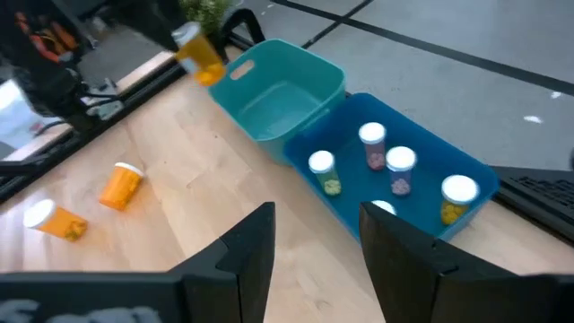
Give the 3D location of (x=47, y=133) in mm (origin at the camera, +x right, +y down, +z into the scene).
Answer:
(-563, -71, 671)

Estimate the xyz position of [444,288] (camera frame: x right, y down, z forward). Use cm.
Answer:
(3.1, 2.4, 5.6)

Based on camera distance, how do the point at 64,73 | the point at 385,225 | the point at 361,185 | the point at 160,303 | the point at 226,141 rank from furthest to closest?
the point at 64,73, the point at 226,141, the point at 361,185, the point at 385,225, the point at 160,303

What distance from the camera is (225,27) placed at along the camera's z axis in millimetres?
648

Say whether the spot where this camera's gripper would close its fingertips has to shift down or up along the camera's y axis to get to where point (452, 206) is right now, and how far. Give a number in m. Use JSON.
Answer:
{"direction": "down", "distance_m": 0.022}

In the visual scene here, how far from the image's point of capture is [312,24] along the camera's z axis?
7.567 feet

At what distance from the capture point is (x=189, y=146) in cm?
50.5

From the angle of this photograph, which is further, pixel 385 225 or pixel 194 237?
pixel 194 237

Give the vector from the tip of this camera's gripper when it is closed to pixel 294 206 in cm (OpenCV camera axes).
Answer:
(-0.2, 3.6, 25.6)

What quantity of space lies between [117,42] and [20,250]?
3685 millimetres

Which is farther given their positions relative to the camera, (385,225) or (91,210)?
(91,210)

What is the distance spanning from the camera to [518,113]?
49.34 inches

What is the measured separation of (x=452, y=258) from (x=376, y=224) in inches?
1.05

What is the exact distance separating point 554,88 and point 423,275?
1.708 m

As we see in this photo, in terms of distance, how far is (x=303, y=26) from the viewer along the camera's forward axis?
2.334 m

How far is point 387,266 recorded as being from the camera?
81 mm

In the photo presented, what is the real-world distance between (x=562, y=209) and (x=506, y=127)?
1.213m

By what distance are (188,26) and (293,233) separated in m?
0.276

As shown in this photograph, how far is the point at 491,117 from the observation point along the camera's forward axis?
128.9 centimetres

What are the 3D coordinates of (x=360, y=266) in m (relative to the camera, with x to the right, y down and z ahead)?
(0.075, 0.106, 0.298)

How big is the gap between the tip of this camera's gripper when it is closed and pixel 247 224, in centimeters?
3.4

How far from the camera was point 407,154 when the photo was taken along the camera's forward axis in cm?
27.9

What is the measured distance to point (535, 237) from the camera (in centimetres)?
26.1

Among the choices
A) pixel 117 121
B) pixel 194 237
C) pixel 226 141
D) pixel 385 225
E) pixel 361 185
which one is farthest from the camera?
pixel 117 121

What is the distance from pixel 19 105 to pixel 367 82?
2088 mm

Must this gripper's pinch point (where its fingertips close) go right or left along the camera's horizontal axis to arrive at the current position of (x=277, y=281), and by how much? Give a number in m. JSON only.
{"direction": "left", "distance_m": 0.022}

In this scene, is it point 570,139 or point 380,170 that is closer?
point 380,170
